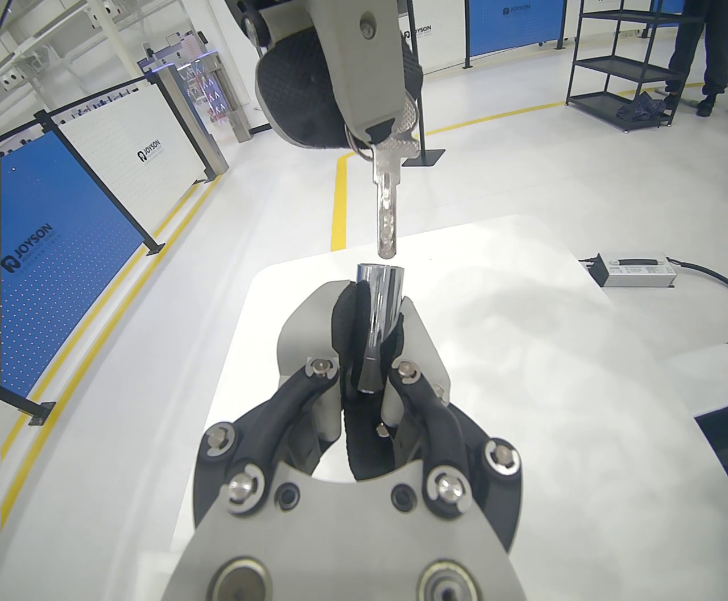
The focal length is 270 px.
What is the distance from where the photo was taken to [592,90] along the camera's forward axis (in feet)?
7.828

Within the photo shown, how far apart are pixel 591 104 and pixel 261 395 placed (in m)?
3.462

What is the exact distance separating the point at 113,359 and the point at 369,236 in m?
1.726

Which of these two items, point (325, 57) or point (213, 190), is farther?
point (213, 190)

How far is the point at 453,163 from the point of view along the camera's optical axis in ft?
7.002

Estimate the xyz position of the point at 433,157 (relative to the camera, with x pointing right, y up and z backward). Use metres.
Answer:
(0.722, 1.270, -2.295)

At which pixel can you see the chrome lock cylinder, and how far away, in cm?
(382, 295), 10.0 cm

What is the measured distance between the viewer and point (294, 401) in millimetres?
73

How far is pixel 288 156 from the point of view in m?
3.250

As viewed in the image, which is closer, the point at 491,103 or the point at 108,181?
the point at 108,181

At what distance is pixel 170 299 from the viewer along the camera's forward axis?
1830mm

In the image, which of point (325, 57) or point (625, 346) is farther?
point (625, 346)

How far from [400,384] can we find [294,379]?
0.032m

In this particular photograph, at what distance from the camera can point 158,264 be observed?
7.396 ft

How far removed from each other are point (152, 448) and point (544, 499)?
4.534 ft

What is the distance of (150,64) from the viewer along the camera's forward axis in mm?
3942

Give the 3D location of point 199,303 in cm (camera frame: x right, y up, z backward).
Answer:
(-94.5, 1.6, -170.7)

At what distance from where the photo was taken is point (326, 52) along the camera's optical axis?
76 mm

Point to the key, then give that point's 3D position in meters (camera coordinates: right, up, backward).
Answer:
(387, 211), at (0.015, 0.036, -0.104)
